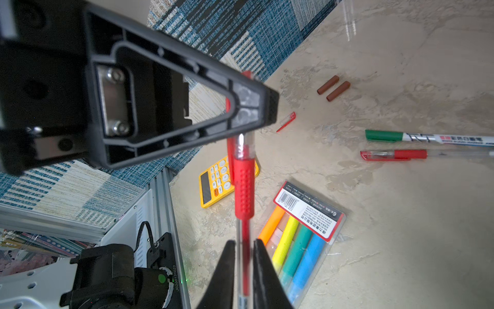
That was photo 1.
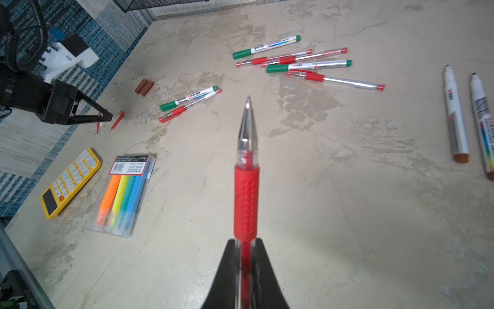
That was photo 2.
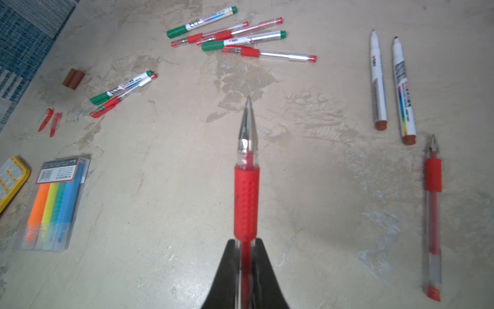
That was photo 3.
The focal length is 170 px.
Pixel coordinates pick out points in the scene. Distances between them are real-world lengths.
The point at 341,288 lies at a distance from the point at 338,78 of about 8.7in.
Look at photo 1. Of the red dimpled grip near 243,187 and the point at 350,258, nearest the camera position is the red dimpled grip near 243,187.
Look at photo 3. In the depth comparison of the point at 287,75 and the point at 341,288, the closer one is the point at 341,288.
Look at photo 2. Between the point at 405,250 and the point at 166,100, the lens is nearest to the point at 405,250.
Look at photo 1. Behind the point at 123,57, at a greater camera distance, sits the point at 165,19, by 12.1in.
